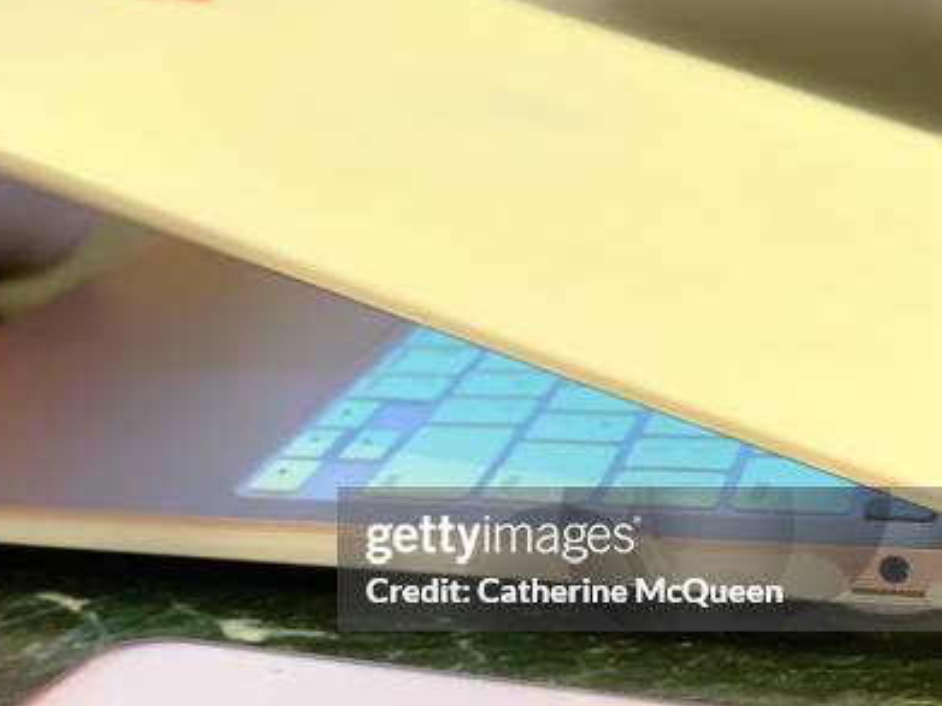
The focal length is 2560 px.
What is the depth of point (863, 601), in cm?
39.0
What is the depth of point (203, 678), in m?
0.375
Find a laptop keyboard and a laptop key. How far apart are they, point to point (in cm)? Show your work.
Laptop keyboard: at (524, 439), depth ≈ 43.3 cm
Laptop key: at (444, 459), depth ≈ 42.8 cm
Difference across the image ≈ 1.4 cm
Depth difference = 43.3 - 42.8 = 0.5 cm
Straight-line distance = sqrt(difference across the image^2 + depth difference^2) = sqrt(1.4^2 + 0.5^2) = 1.5 cm
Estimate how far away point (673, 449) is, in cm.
41.9
